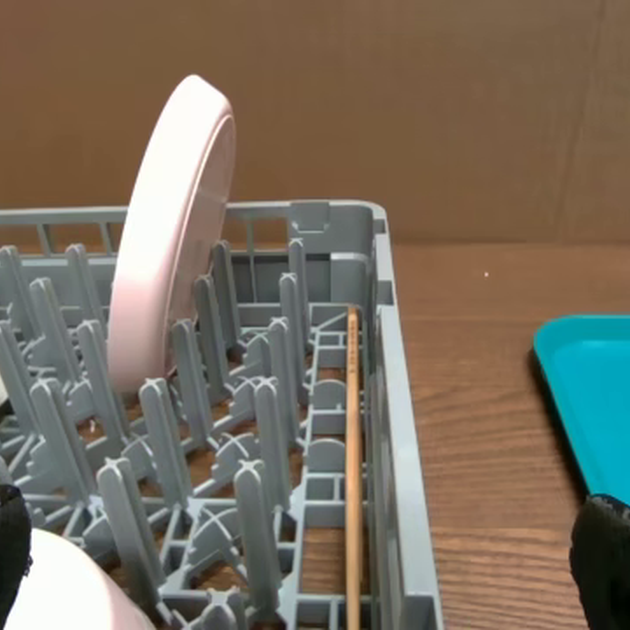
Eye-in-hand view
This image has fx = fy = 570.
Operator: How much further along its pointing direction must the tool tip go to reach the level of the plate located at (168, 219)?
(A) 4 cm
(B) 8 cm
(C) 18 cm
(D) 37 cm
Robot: C
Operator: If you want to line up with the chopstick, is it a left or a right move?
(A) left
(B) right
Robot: B
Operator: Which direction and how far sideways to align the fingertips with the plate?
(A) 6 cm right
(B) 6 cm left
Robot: B
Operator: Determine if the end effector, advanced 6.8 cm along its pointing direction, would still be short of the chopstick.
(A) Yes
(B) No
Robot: A
